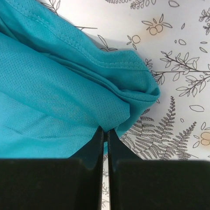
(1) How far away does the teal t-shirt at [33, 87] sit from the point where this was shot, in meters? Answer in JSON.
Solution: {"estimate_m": 0.129}
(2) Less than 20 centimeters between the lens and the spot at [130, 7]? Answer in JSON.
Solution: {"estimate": true}
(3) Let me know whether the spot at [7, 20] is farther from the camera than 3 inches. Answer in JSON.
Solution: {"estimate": true}
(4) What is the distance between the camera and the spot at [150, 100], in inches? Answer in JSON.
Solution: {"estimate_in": 5.1}
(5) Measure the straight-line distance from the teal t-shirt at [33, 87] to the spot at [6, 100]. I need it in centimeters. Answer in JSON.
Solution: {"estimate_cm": 4.8}
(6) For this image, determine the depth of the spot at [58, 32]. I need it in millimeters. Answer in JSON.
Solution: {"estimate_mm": 135}
